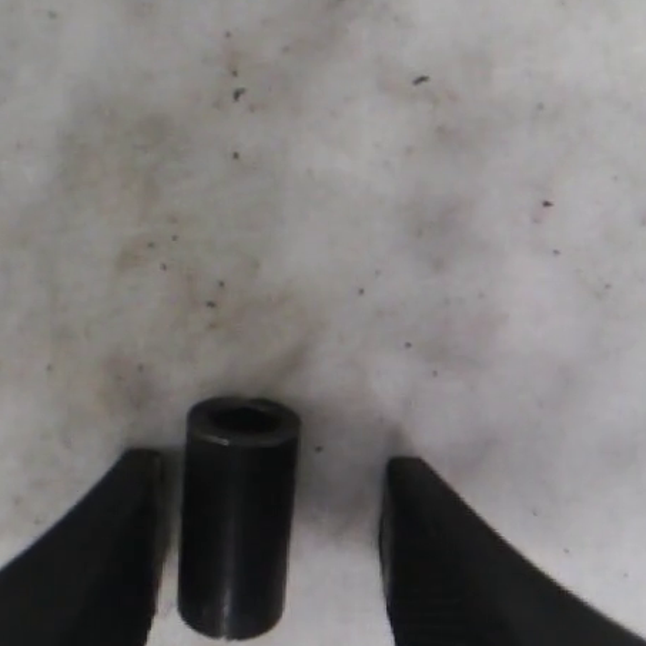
> 4 cm wide hole, the black sleeve near x=234, y=524 pass or not
Format: JSON
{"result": true}
> longest dimension the black sleeve near x=234, y=524
Give it in cm. Round it. Format: JSON
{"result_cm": 4}
> So how far away from us is the black sleeve near x=234, y=524 in this picture? Give it in cm. Round it. Format: JSON
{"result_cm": 10}
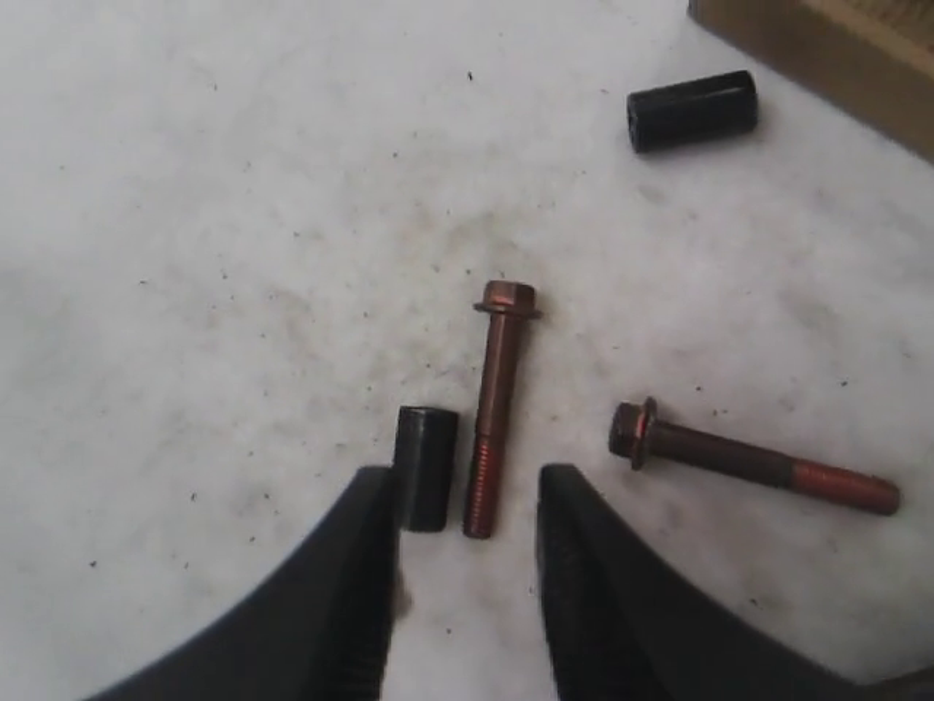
> longest dimension the sleeve near x=425, y=469
Give it in cm. Round it. Format: JSON
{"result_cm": 4}
> So how far away from us is the sleeve near x=425, y=469 in this picture? Give it in cm. Round it. Format: JSON
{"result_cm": 20}
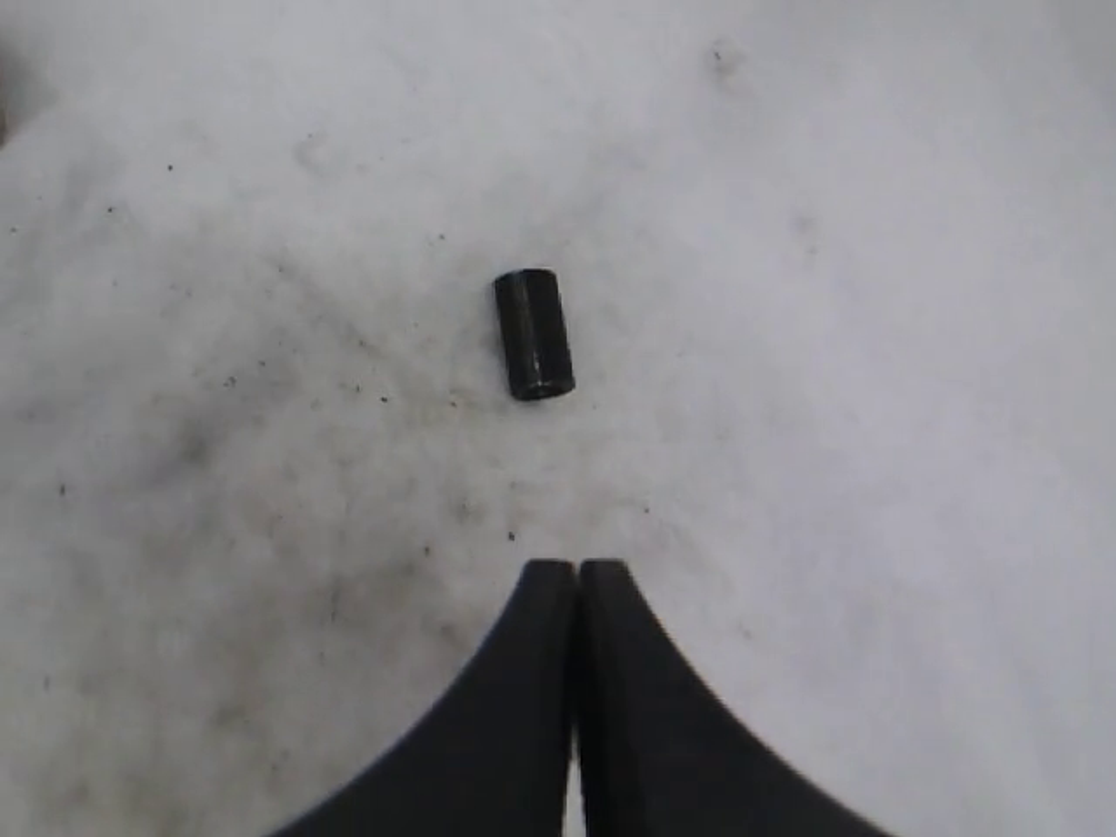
> So how far away from us is the black sleeve near x=534, y=332 in this picture? Give it in cm. Round it. Format: JSON
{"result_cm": 22}
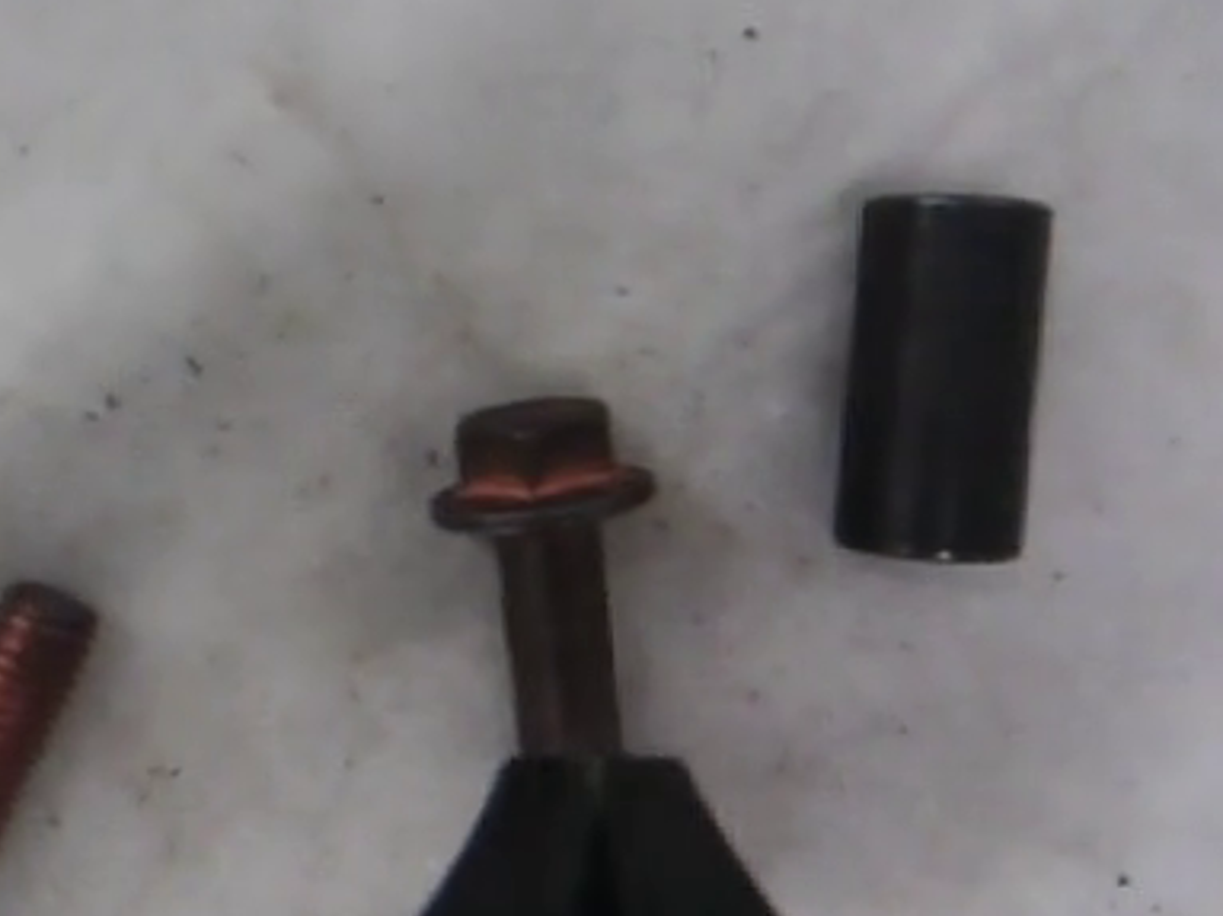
> So how far away from us is the black sleeve near x=946, y=378 in this picture? Give it in cm. Round it. Format: JSON
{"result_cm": 15}
